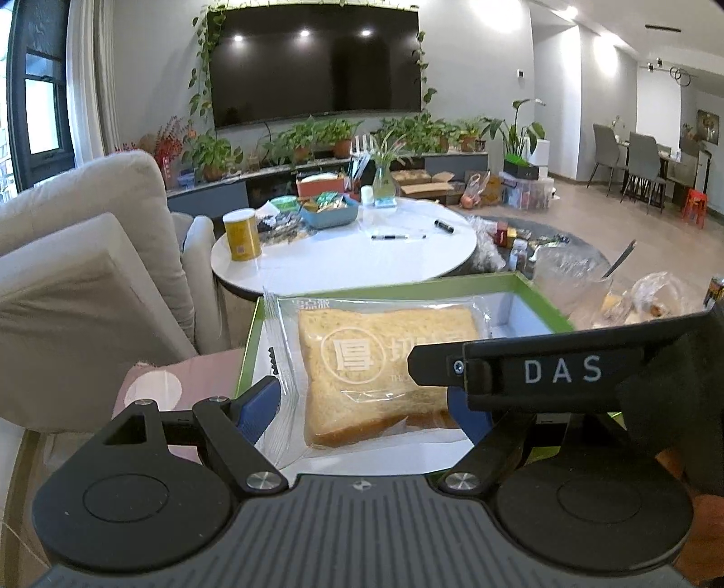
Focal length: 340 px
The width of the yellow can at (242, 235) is 0.08 m.
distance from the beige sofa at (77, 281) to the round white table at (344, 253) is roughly 0.62 m
